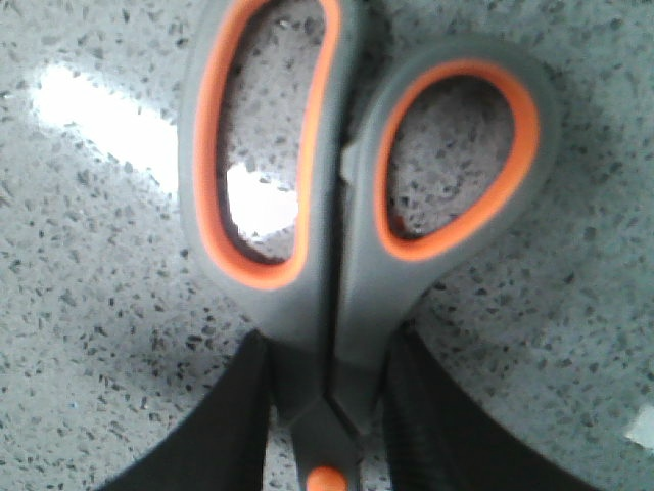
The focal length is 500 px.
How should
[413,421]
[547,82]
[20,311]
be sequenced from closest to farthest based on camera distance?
1. [413,421]
2. [547,82]
3. [20,311]

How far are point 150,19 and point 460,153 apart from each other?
7.4 cm

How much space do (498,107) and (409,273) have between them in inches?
1.63

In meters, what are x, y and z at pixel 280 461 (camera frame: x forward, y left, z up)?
(0.131, 0.013, -0.059)

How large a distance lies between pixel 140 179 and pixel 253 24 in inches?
1.72

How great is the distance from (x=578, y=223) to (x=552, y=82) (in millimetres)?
33

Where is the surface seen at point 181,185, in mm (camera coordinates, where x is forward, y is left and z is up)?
(113, 34, 11)

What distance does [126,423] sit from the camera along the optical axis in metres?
0.131

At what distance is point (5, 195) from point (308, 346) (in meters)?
0.080

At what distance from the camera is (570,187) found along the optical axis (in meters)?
0.117

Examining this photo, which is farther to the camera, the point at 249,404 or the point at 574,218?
the point at 574,218

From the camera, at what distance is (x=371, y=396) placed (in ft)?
0.381

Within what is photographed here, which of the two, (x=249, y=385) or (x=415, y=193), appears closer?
(x=249, y=385)

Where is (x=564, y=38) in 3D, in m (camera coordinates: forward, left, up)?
(0.110, -0.051, 0.043)

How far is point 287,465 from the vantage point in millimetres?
131

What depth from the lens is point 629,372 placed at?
12.7 centimetres

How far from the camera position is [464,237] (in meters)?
0.108

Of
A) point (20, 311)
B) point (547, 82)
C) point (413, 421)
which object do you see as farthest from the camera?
point (20, 311)

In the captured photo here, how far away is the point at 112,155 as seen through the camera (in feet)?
0.381

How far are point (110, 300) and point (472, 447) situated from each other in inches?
3.65

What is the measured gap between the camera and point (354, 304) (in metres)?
0.111

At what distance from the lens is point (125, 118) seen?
11.4 centimetres
